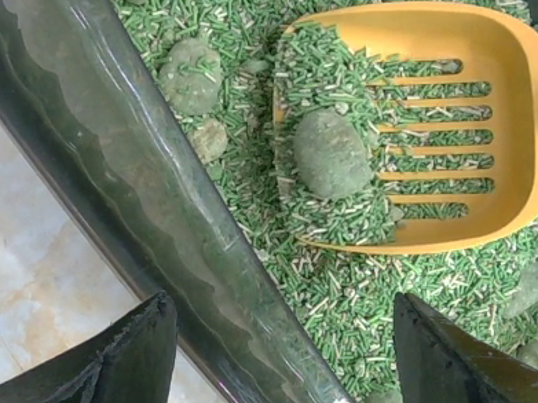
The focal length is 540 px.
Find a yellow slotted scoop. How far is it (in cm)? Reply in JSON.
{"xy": [500, 51], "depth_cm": 21.7}
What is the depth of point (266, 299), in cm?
15.5
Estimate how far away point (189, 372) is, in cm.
24.3
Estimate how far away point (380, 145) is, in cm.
23.0
